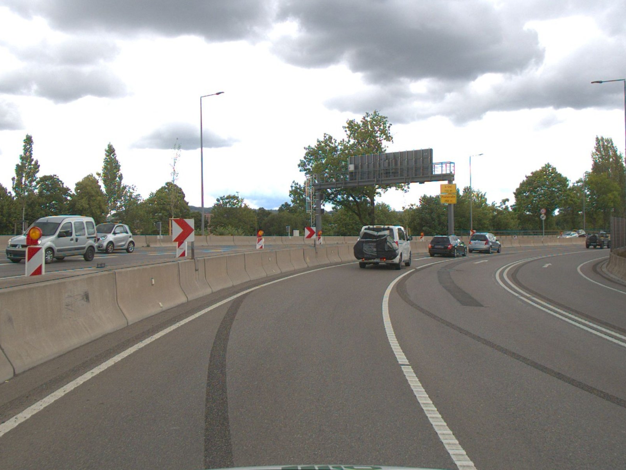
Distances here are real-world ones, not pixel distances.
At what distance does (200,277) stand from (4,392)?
8.92 m

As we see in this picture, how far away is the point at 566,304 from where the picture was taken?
1594cm

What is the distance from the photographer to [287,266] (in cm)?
2418

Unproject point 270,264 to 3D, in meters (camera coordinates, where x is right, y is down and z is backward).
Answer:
(-1.49, 0.99, -22.38)

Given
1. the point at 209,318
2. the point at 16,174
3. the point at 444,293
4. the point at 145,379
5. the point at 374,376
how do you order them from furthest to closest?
the point at 16,174
the point at 444,293
the point at 209,318
the point at 374,376
the point at 145,379

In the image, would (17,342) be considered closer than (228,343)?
Yes

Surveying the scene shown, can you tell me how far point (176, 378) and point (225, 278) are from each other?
10296 millimetres

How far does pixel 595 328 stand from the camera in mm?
11633

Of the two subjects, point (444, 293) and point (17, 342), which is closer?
point (17, 342)

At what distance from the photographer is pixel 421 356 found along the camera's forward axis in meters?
8.34

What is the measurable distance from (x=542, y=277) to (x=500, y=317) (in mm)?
14491

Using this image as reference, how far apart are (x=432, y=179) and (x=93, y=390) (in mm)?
52070

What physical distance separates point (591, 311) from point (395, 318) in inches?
206

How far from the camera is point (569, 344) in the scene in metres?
9.68

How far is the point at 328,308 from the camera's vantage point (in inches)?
521

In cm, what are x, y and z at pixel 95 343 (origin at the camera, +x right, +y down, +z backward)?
(-288, 137, -831)

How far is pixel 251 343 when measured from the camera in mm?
8747

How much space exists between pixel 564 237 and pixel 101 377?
7671 cm

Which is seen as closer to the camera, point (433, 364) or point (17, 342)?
point (17, 342)

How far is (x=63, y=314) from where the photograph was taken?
25.7 feet

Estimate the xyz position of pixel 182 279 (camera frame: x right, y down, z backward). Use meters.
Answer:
(-2.81, 0.92, -13.58)

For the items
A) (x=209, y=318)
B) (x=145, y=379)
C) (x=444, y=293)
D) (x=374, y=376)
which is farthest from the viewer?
(x=444, y=293)

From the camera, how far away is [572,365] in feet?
26.8
